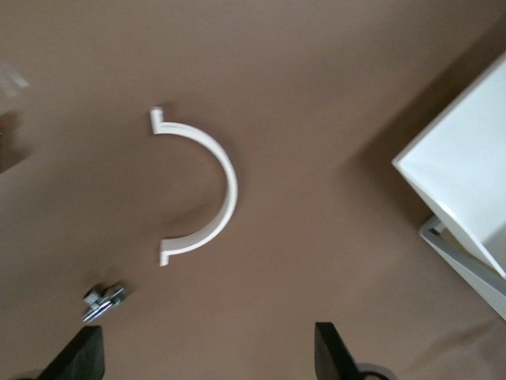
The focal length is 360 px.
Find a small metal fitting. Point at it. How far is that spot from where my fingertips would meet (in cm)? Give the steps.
Where the fingertips would meet: at (211, 331), depth ≈ 16.4 cm
Small metal fitting: at (100, 299), depth ≈ 46.2 cm
Ahead = object depth - fingertip depth = 46.2 - 16.4 = 29.8 cm
Right of the fingertips ≈ -16.3 cm
Down from the fingertips ≈ 7.1 cm
Total distance = √(ahead² + right² + down²) = √(29.8² + (-16.3)² + 7.1²) = 34.7 cm
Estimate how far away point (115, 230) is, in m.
0.441
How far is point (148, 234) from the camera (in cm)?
45.0
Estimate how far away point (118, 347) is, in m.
0.512
